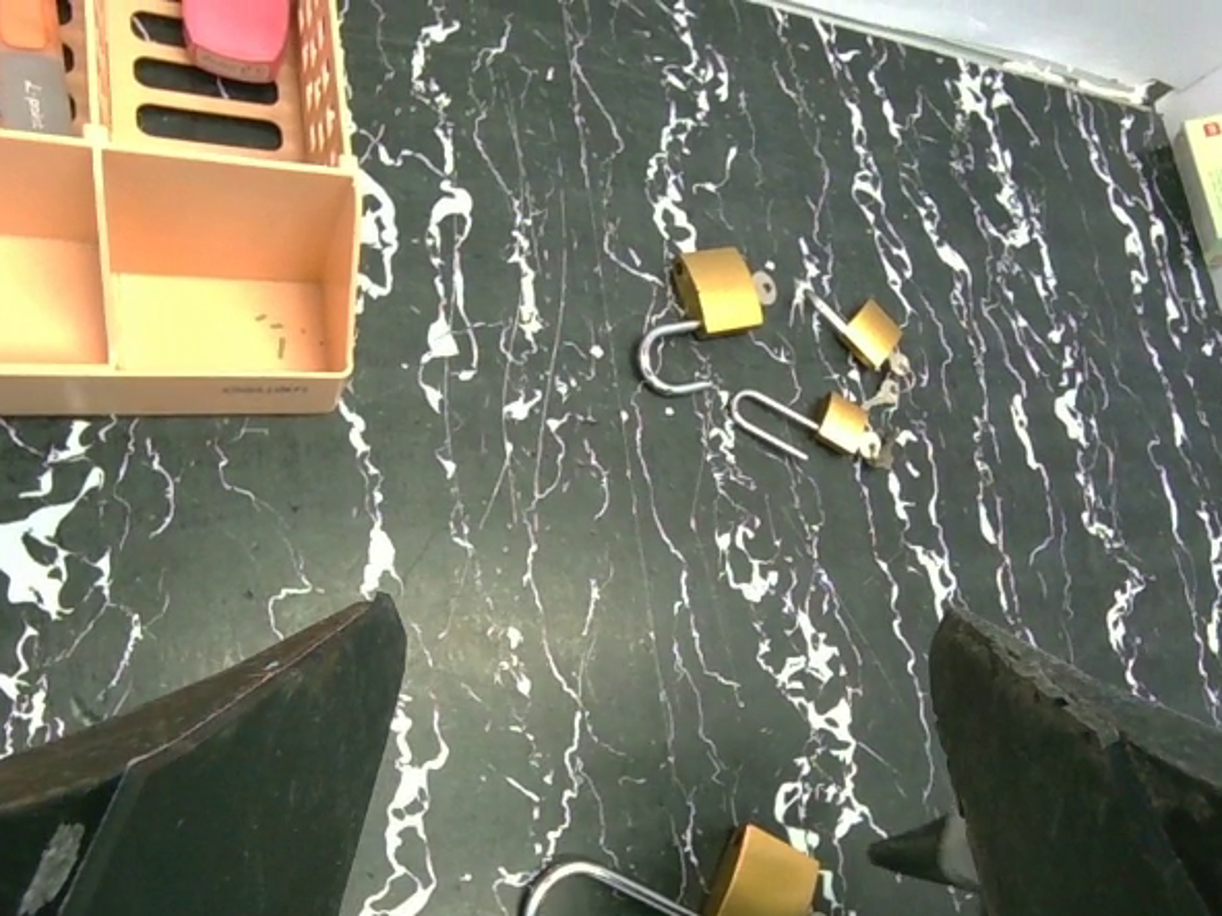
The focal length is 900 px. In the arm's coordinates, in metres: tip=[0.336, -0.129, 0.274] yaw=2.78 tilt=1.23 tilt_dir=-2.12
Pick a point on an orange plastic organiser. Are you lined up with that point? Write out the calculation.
Orange plastic organiser: at (77, 263)
Going straight down, the gripper lands at: (365, 713)
Offset right in the picture ≈ -0.128 m
Offset up in the picture ≈ 0.158 m
Picture right, in the arm's axes = (cos(yaw), sin(yaw)) = (cos(2.78), sin(2.78)) = (-0.935, 0.354)
Picture up, in the arm's axes = (-sin(yaw), cos(yaw)) = (-0.354, -0.935)
Move = offset right * picture right + offset up * picture up = -0.128 * (-0.935, 0.354) + 0.158 * (-0.354, -0.935) = (0.064, -0.193) m
New position = tip + move = (0.336, -0.129) + (0.064, -0.193) = (0.400, -0.322) m
Distance to move = sqrt(0.064^2 + (-0.193)^2) = 0.203 m
Lined up (within 0.02 m)? 0.203 >= 0.02, so no
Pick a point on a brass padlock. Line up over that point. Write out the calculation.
Brass padlock: at (764, 883)
Going straight down, the gripper lands at: (365, 713)
Offset right in the picture ≈ 0.182 m
Offset up in the picture ≈ -0.070 m
Picture right, in the arm's axes = (cos(yaw), sin(yaw)) = (cos(2.78), sin(2.78)) = (-0.935, 0.354)
Picture up, in the arm's axes = (-sin(yaw), cos(yaw)) = (-0.354, -0.935)
Move = offset right * picture right + offset up * picture up = 0.182 * (-0.935, 0.354) + (-0.070) * (-0.354, -0.935) = (-0.145, 0.130) m
New position = tip + move = (0.336, -0.129) + (-0.145, 0.130) = (0.191, 0.001) m
Distance to move = sqrt((-0.145)^2 + 0.130^2) = 0.195 m
Lined up to begin with (within 0.02 m)? 0.195 >= 0.02, so no
